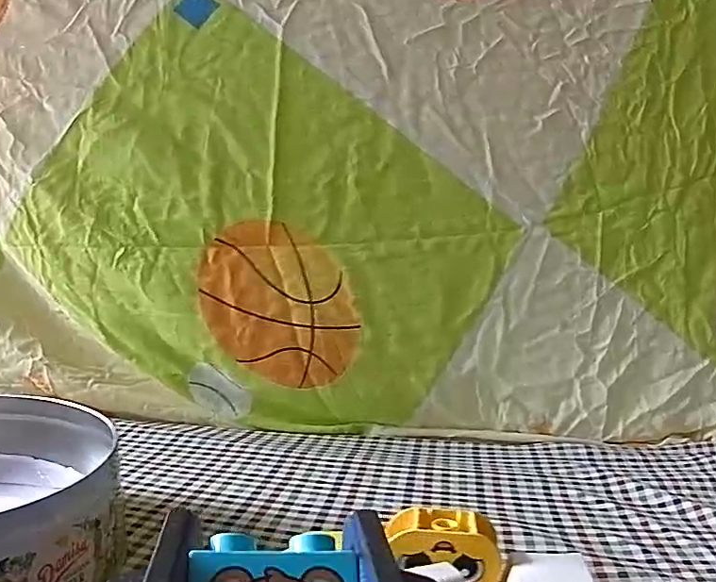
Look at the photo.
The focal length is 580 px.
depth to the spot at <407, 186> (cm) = 53.3
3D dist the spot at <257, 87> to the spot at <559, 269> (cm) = 33.3
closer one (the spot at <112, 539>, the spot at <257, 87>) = spot at <112, 539>
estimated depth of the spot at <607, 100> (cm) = 52.6
